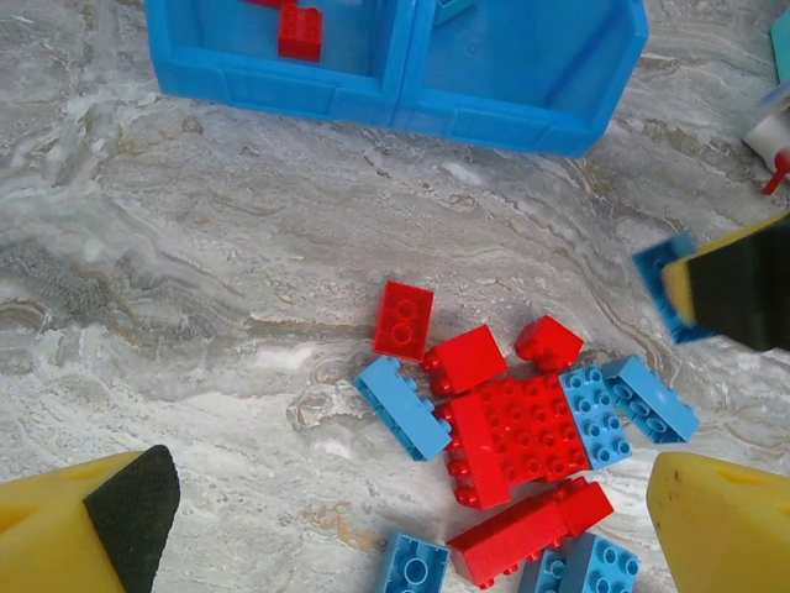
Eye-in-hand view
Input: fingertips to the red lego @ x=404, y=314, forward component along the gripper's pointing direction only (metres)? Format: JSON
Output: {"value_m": 0.205}
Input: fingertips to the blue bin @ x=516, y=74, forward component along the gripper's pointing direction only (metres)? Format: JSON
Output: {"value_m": 0.394}
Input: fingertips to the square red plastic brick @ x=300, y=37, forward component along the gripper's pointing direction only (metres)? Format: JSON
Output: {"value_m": 0.333}
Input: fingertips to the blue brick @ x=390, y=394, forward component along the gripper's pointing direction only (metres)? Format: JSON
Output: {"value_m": 0.159}
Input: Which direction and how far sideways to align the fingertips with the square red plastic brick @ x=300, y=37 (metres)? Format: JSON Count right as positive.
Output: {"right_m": -0.079}
